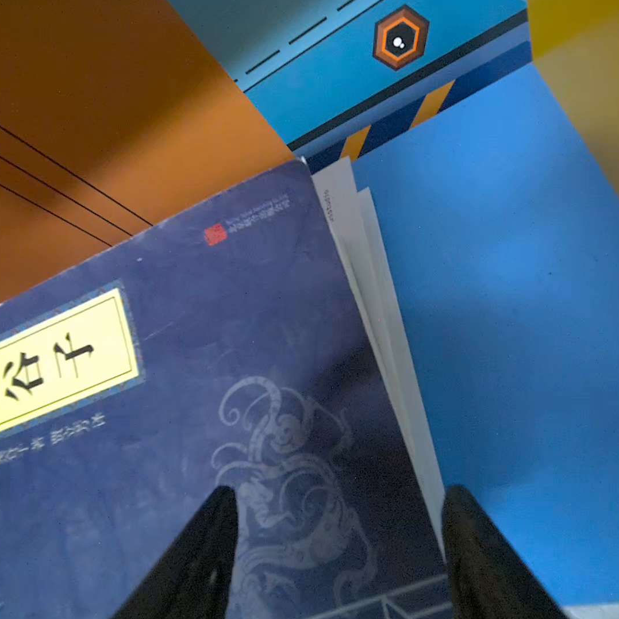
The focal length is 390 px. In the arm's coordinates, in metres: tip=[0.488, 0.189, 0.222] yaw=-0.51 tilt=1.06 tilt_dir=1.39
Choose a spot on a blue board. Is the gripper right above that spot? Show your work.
Blue board: pixel (598, 432)
Where the gripper would land: (359, 506)
Offset right in the image ≈ 0.062 m
Offset up in the image ≈ 0.019 m
Image right, in the arm's axes = (cos(yaw), sin(yaw)) = (cos(-0.51), sin(-0.51)) = (0.873, -0.488)
Image up, in the arm's axes = (-sin(yaw), cos(yaw)) = (0.488, 0.873)
Move = offset right × image right + offset up × image up = 0.062 × (0.873, -0.488) + 0.019 × (0.488, 0.873) = (0.063, -0.014) m
New position = tip + move = (0.488, 0.189) + (0.063, -0.014) = (0.551, 0.175) m
Distance to move = √(0.063² + (-0.014)²) = 0.065 m
Lined up (within 0.02 m)? 0.065 ≥ 0.02, so no
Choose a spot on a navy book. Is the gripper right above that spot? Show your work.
Navy book: pixel (176, 372)
Where the gripper would land: (359, 506)
Offset right in the image ≈ -0.054 m
Offset up in the image ≈ 0.037 m
Image right, in the arm's axes = (cos(yaw), sin(yaw)) = (cos(-0.51), sin(-0.51)) = (0.873, -0.488)
Image up, in the arm's axes = (-sin(yaw), cos(yaw)) = (0.488, 0.873)
Move = offset right × image right + offset up × image up = -0.054 × (0.873, -0.488) + 0.037 × (0.488, 0.873) = (-0.029, 0.059) m
New position = tip + move = (0.488, 0.189) + (-0.029, 0.059) = (0.459, 0.248) m
Distance to move = √((-0.029)² + 0.059²) = 0.066 m
Lined up (within 0.02 m)? 0.066 ≥ 0.02, so no
